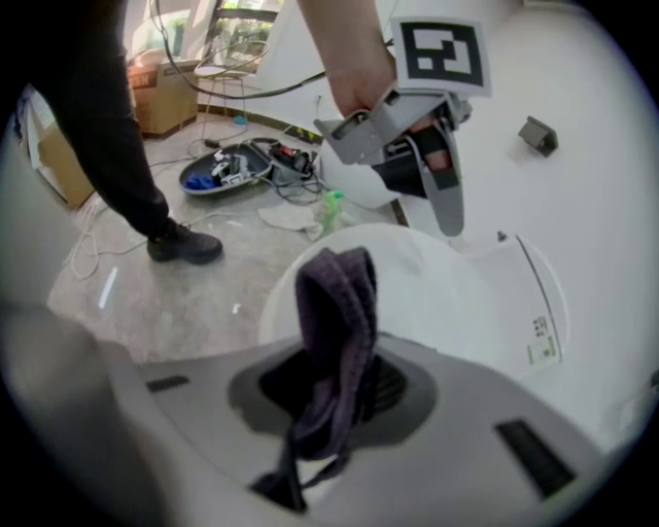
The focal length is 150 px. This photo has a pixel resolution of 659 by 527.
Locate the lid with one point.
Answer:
[443,299]

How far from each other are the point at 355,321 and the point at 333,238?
12.8cm

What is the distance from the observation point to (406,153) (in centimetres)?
14.2

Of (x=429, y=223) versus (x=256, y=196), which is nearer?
(x=256, y=196)

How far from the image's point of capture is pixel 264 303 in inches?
19.95

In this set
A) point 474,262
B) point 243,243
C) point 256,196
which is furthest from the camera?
point 256,196

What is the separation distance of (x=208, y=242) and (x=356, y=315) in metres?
0.601

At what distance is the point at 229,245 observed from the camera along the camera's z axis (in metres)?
0.543

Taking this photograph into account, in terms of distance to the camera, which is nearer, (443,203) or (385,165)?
(443,203)

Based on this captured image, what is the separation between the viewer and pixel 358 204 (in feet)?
3.400

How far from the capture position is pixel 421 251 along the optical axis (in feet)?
0.873

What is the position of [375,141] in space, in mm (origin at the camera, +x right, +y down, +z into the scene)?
(39, -104, 114)

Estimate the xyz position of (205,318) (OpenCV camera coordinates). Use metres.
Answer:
(-0.402, 0.186, 0.403)

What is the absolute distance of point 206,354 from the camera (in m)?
0.357

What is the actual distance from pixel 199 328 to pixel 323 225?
0.652 m

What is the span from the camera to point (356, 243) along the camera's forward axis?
0.201 m

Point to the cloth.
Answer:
(334, 310)

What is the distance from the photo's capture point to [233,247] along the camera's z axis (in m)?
0.547

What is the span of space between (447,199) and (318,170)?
1017mm
